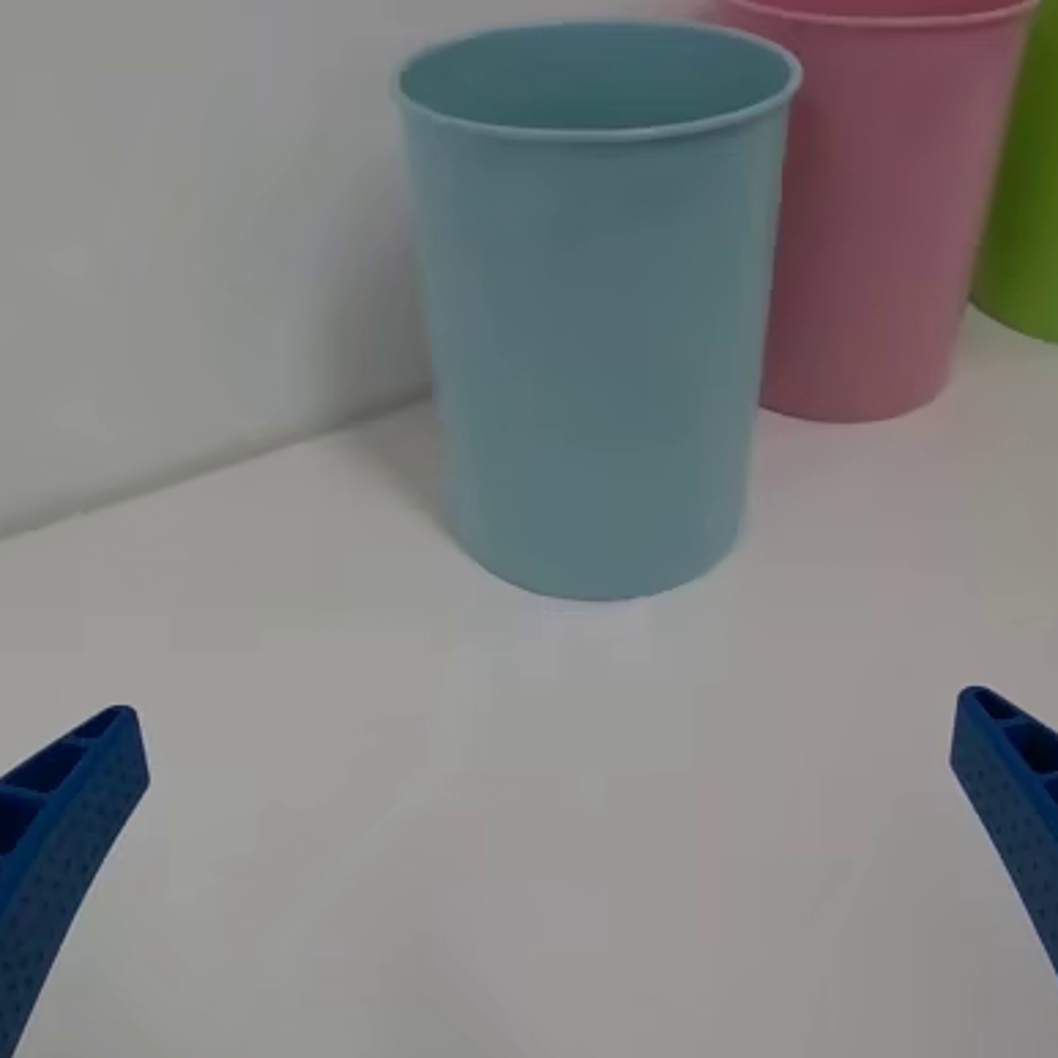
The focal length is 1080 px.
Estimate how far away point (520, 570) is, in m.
0.50
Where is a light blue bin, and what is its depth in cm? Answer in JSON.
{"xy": [594, 315], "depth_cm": 40.8}
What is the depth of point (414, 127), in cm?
40.3
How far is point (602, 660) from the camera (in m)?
0.47
